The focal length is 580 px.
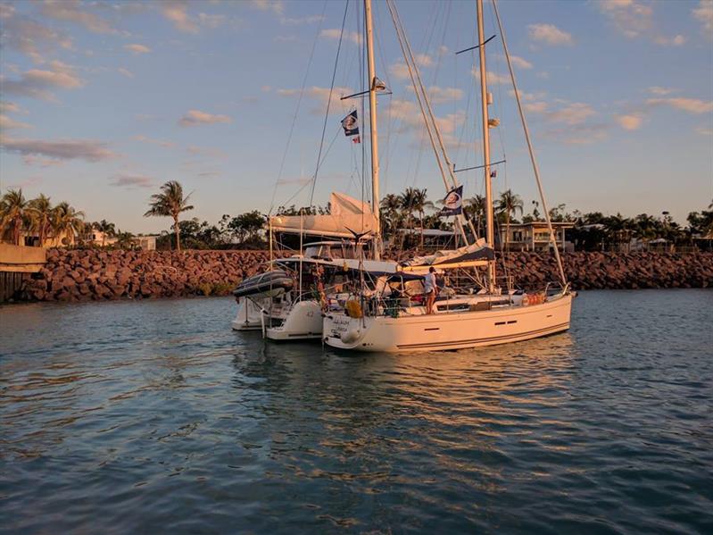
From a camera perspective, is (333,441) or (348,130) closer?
(333,441)

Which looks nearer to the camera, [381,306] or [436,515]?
[436,515]

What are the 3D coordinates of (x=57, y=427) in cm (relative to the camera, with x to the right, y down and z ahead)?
(-626, 335, 1210)

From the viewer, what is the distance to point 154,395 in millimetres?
14863

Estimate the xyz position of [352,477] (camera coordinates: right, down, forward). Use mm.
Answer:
(-57, 3338, 9187)

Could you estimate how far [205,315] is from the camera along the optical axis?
3594 cm

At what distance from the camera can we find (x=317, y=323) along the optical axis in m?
24.0

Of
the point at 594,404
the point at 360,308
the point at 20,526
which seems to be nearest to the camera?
the point at 20,526

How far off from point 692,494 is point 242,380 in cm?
1187

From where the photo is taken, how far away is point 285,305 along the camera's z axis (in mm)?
25987

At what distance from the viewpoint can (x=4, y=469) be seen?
9.66 m

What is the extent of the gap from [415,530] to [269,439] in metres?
4.53

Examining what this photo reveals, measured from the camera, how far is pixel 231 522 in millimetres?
7642

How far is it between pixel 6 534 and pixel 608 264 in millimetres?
74538

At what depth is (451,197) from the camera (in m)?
24.2

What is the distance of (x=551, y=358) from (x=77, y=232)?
2973 inches

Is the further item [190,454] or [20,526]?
[190,454]

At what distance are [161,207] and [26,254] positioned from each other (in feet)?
82.5

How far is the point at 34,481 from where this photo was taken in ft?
29.9

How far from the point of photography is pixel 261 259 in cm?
6582

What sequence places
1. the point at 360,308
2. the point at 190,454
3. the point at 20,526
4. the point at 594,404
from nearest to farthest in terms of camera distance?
the point at 20,526, the point at 190,454, the point at 594,404, the point at 360,308

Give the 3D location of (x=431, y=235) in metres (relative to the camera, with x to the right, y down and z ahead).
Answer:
(9.53, -4.08, 73.37)

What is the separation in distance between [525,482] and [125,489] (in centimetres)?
609
